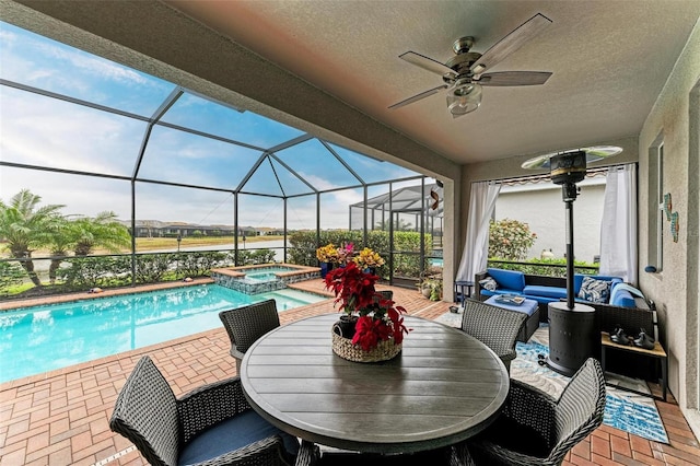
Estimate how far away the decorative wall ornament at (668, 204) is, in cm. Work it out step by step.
Opposite edges: (667, 193), (668, 220)
Actual size ≈ 26.0 cm
Apparent size = √((668 - 667)² + (220 - 193)²) = 27 px
Focal length ≈ 280 px
Depth = focal length × actual size / apparent size = 280 × 26.0 / 27 = 269.6 cm
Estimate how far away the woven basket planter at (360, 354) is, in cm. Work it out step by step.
Opposite edges: (331, 346), (401, 351)
Actual size ≈ 38.2 cm
Apparent size = √((401 - 331)² + (351 - 346)²) = 70 px
Depth = focal length × actual size / apparent size = 280 × 38.2 / 70 = 152.8 cm
